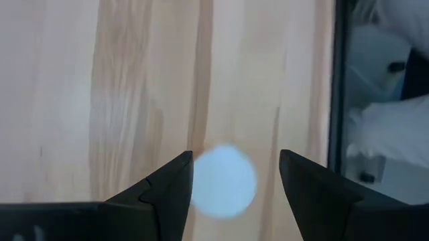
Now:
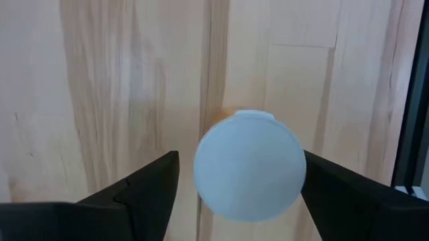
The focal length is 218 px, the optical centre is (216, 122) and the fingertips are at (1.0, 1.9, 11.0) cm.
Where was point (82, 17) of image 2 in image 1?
[107, 82]
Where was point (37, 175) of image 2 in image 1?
[48, 194]
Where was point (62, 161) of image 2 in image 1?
[72, 184]
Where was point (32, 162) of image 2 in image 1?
[46, 183]
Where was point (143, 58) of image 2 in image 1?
[148, 109]
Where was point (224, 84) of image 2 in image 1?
[204, 130]
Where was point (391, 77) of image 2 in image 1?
[317, 125]
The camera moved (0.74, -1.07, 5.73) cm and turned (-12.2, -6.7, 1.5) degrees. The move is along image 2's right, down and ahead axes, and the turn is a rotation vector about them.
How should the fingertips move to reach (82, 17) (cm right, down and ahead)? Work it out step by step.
Match in image 1: (107, 82)
Lens distortion: small
Corrected for the turn = (107, 82) rotated by (12.2, 6.7, -1.5) degrees = (130, 37)
Disparity in x = 130 − 82 = 48 px
Pixels from centre = 130 − 216 = -86 px
Depth = (focal length × move right − pixels from centre × move ahead) ÷ disparity = (218 × 0.74 − (-86) × 5.73) ÷ 48 = (161.32 − (-492.78)) ÷ 48 = 654.1 ÷ 48 = 13.6 cm
Right of the camera ≈ -8.5 cm
Down from the camera ≈ -6.7 cm
Offset = (right, down, depth) − fingertips = (-8.5, -6.7, 13.6) − (1.0, 1.9, 11.0) = (-9.5, -8.6, 2.6) cm
Between the fingers? no
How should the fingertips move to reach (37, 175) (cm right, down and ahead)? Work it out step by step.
Match in image 1: (48, 194)
Lens distortion: small
Corrected for the turn = (48, 194) rotated by (12.2, 6.7, -1.5) degrees = (93, 145)
Disparity in x = 93 − 37 = 56 px
Pixels from centre = 93 − 216 = -123 px
Depth = (focal length × move right − pixels from centre × move ahead) ÷ disparity = (218 × 0.74 − (-123) × 5.73) ÷ 56 = (161.32 − (-704.79)) ÷ 56 = 866.11 ÷ 56 = 15.5 cm
Right of the camera ≈ -13.0 cm
Down from the camera ≈ 3.9 cm
Offset = (right, down, depth) − fingertips = (-13.0, 3.9, 15.5) − (1.0, 1.9, 11.0) = (-14.0, 2.0, 4.5) cm
Between the fingers? no
